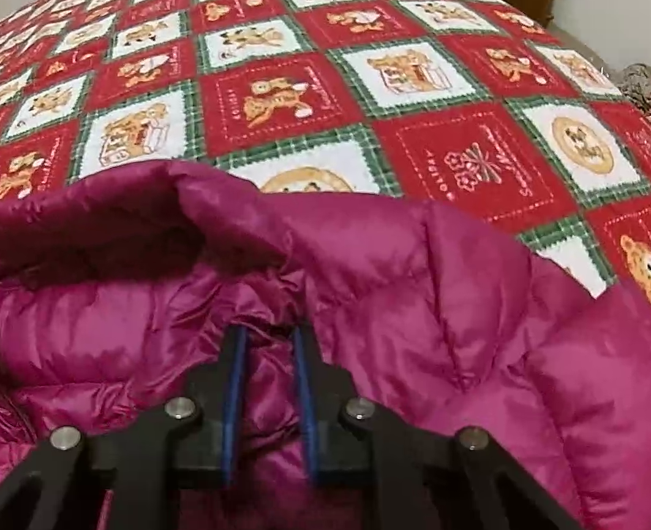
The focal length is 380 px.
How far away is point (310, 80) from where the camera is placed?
0.231 meters

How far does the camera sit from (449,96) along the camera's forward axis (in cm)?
21.8

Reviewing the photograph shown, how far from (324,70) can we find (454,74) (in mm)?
94

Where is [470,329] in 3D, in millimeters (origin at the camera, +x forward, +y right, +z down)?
(121, 50, 22)

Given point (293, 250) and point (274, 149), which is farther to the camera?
point (274, 149)

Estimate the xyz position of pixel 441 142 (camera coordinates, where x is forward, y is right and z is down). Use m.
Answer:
(0.197, 0.067, -0.067)

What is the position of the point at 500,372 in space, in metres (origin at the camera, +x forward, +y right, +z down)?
(0.113, 0.059, 0.036)

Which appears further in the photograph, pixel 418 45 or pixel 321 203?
pixel 418 45

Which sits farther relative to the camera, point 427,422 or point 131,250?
point 131,250

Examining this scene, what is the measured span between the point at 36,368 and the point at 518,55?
0.384m

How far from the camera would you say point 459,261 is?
133 mm

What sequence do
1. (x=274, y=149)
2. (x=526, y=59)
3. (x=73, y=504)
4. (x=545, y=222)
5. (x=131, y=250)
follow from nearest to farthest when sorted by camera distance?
(x=73, y=504) → (x=131, y=250) → (x=545, y=222) → (x=274, y=149) → (x=526, y=59)

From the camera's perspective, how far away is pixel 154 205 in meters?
0.116

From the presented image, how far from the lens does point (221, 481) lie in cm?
6.1

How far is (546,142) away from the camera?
197 millimetres

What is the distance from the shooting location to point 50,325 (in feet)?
0.407

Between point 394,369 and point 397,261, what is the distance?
4.0cm

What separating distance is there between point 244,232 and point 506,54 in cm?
27.4

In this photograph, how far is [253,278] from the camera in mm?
132

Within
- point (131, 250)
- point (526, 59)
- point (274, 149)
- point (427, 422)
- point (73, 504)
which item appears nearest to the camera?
point (73, 504)

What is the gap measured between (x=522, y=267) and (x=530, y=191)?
0.068 meters

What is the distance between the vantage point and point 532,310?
0.408 ft
